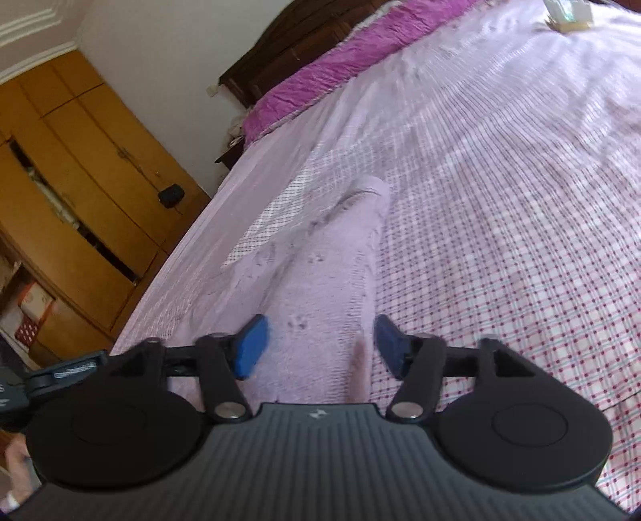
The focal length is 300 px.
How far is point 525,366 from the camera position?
0.210 feet

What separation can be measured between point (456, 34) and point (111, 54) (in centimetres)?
269.3

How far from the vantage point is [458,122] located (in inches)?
13.21

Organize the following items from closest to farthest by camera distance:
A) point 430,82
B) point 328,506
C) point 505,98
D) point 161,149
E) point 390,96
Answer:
1. point 328,506
2. point 505,98
3. point 430,82
4. point 390,96
5. point 161,149

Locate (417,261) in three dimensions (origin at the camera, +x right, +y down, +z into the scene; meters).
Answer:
(0.075, 0.007, 0.226)

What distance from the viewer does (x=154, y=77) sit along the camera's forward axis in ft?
6.277

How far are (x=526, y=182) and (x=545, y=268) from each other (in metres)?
0.090

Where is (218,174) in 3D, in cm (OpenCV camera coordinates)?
(-92.6, -69.8, 255.0)

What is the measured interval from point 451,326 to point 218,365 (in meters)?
0.143

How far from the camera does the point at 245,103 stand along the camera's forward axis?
2.031 meters

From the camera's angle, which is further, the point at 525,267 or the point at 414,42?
the point at 414,42

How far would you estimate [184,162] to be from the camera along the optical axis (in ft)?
8.198

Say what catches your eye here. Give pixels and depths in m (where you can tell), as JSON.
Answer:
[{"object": "wooden wardrobe", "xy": [80, 192], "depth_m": 1.594}, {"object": "sweater", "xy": [320, 273]}]

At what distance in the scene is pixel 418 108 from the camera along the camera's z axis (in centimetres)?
46.0

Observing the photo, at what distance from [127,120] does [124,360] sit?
2873 millimetres

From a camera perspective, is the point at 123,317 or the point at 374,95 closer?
the point at 374,95

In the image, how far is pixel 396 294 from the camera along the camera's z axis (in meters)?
0.217

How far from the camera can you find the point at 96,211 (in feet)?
5.532
